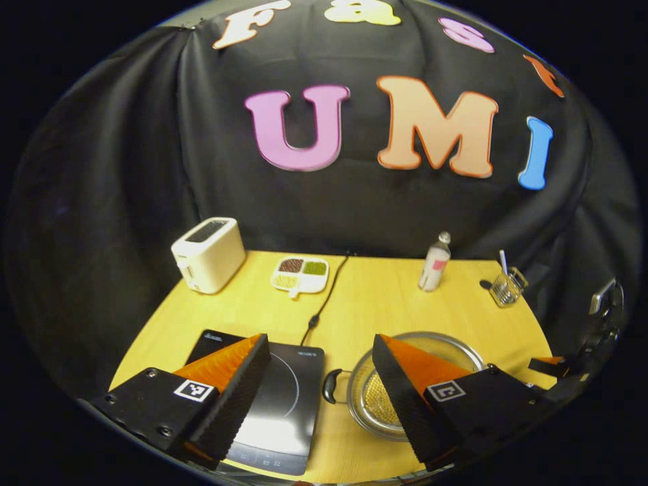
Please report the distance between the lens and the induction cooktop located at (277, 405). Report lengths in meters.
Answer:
That's 0.259 m.
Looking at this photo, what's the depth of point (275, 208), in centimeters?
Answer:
Its depth is about 67.8 cm.
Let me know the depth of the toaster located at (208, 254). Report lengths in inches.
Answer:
19.5 in.
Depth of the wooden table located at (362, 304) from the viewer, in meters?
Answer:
The depth is 0.542 m.
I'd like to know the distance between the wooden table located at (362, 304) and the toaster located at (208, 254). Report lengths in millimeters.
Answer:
Straight line: 427 mm.
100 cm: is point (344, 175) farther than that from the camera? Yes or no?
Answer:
No
